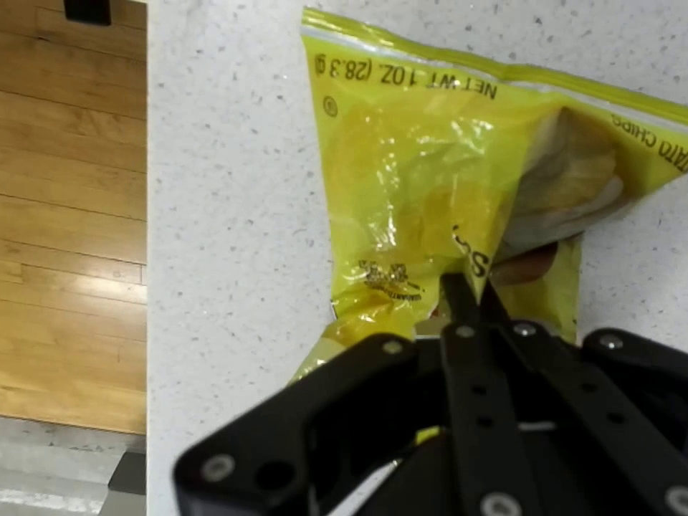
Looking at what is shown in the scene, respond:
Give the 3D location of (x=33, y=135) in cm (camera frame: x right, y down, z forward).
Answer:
(-64.6, -25.6, 112.9)

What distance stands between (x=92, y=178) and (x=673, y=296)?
3.892 feet

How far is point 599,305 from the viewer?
0.227 m

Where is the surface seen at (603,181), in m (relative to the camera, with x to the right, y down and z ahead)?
(0.079, -0.023, 0.156)

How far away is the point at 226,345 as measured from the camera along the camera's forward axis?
0.824 feet

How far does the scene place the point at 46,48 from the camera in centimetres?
104.3

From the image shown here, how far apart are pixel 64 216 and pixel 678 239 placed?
1.262 meters

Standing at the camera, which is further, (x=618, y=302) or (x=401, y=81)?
(x=618, y=302)

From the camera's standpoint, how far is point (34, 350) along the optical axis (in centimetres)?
139.3

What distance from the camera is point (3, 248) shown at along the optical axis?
4.123 feet

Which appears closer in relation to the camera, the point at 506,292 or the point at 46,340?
the point at 506,292

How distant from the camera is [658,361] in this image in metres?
0.110

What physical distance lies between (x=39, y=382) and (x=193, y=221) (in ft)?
4.828

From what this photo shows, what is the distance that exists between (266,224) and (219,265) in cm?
3.0

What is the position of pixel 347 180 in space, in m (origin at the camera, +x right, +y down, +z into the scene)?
(0.001, -0.024, 0.166)

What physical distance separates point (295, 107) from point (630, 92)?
0.370 feet

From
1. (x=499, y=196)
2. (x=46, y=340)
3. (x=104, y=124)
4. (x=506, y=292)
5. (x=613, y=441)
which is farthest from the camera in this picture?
(x=46, y=340)

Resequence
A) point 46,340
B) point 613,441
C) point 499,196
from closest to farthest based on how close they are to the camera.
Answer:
point 613,441 → point 499,196 → point 46,340

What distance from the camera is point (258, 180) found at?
0.209 metres

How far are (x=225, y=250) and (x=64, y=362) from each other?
1.384 m

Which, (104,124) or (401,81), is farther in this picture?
(104,124)

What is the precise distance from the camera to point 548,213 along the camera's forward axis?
0.165 metres

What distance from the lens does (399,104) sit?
153 millimetres
